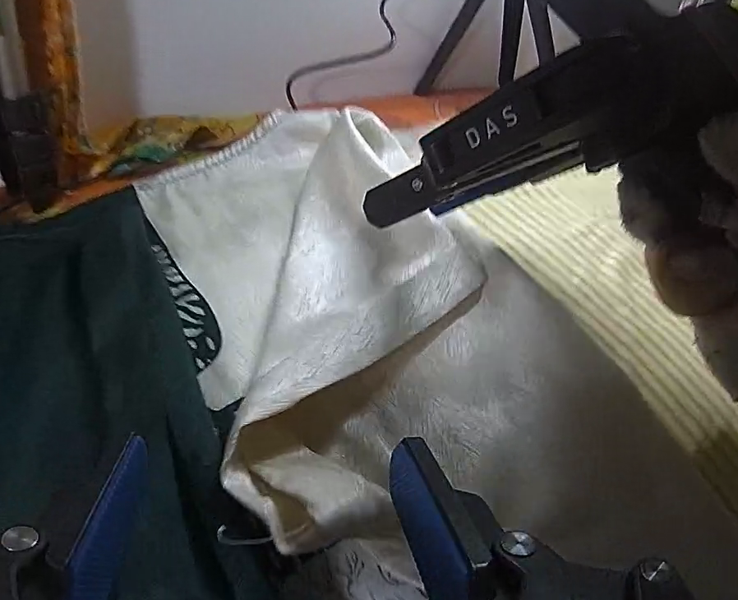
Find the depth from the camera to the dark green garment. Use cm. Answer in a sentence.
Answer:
The distance between the lens and the dark green garment is 15.2 cm.
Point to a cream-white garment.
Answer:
(339, 298)
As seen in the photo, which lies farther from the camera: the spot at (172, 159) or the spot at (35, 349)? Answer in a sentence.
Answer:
Comparing how far the spot at (172, 159) and the spot at (35, 349) are from the camera, the farther is the spot at (172, 159).
